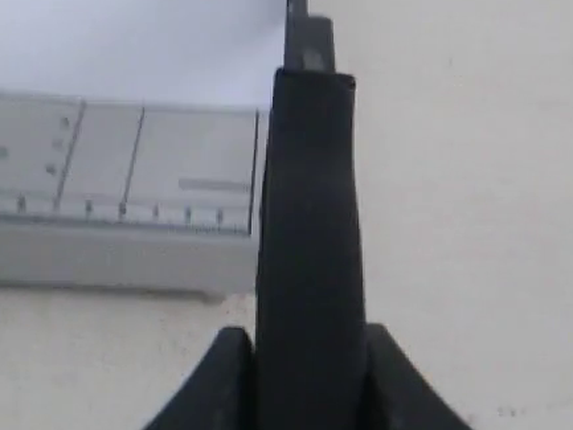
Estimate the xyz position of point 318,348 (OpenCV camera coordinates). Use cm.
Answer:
(0.4, 1.9, 9.2)

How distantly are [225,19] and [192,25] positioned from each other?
0.013 metres

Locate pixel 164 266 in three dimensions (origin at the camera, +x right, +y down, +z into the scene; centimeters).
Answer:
(-3.9, 1.7, 21.3)

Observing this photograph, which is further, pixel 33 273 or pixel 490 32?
pixel 490 32

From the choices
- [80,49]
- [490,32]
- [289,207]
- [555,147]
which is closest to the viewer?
[289,207]

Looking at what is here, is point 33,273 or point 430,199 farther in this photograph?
point 430,199

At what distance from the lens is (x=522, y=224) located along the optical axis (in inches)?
10.02

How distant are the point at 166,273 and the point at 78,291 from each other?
33mm

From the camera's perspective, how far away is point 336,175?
0.107 metres

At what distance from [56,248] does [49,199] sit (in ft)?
0.058

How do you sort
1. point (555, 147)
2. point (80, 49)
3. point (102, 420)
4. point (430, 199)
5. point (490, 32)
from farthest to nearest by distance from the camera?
point (490, 32), point (555, 147), point (430, 199), point (80, 49), point (102, 420)

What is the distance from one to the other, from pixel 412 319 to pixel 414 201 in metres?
0.051

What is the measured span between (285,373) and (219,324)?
0.445 ft

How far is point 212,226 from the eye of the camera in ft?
0.645

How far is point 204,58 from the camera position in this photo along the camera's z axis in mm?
233

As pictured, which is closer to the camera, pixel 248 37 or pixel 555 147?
pixel 248 37

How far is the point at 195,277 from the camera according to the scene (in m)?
0.217

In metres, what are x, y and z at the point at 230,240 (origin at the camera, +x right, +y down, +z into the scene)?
(-0.017, 0.008, 0.199)

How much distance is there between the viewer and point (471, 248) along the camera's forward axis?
0.809 ft

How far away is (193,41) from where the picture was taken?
0.779ft

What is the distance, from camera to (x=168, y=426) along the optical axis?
8.0 centimetres

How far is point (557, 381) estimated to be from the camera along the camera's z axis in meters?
0.220
